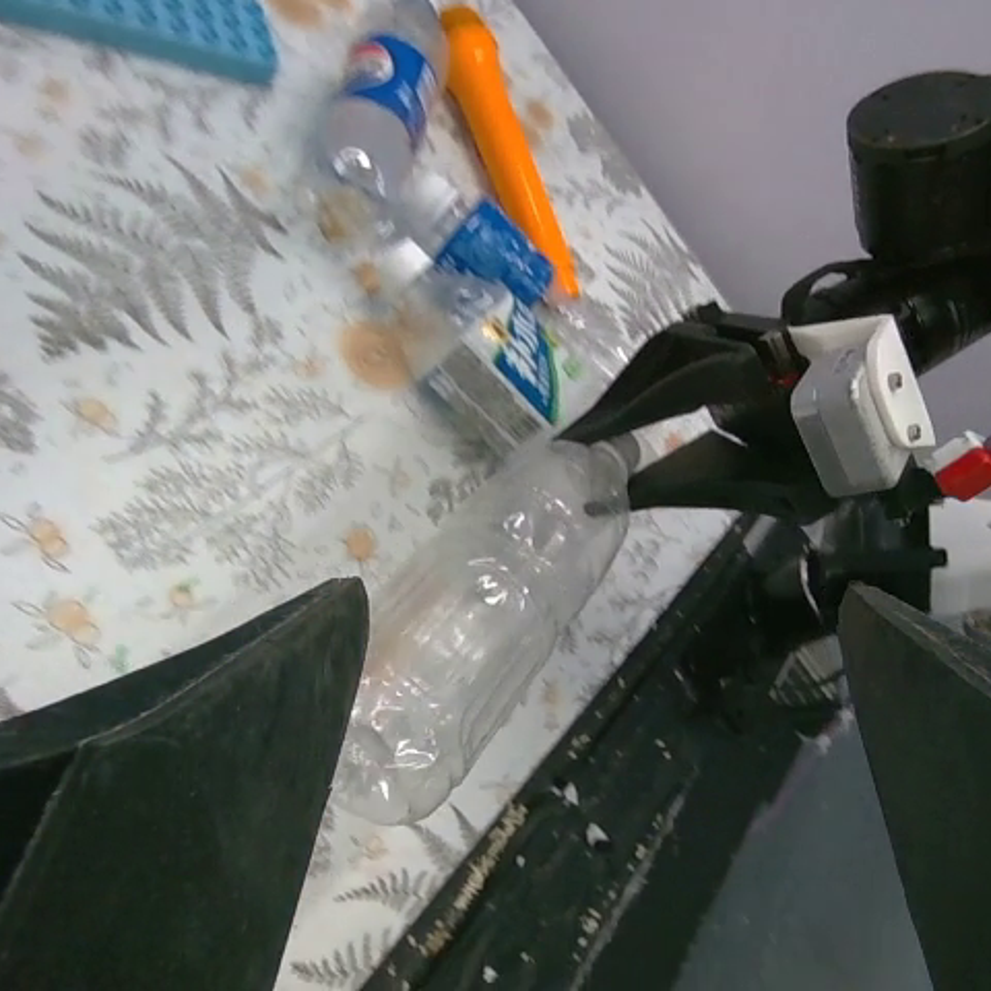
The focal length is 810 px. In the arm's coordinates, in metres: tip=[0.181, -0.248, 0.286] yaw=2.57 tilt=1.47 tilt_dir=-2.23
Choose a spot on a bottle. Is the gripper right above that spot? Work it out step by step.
Bottle: pixel (372, 124)
Spot straight below the gripper: (179, 815)
Error right in the picture ~ -0.018 m (as if seen from straight overhead; perspective puts the point's pixel right of the landing spot)
Error up in the picture ~ 0.353 m
Picture right, in the arm's axes = (cos(yaw), sin(yaw)) = (cos(2.57), sin(2.57)) = (-0.841, 0.541)
Picture up, in the arm's axes = (-sin(yaw), cos(yaw)) = (-0.541, -0.841)
Move = error right * picture right + error up * picture up = -0.018 * (-0.841, 0.541) + 0.353 * (-0.541, -0.841) = (-0.176, -0.307) m
New position = tip + move = (0.181, -0.248) + (-0.176, -0.307) = (0.005, -0.555) m
Length of the move = sqrt((-0.176)**2 + (-0.307)**2) = 0.354 m
Lined up (within 0.02 m)? 0.354 >= 0.02, so no
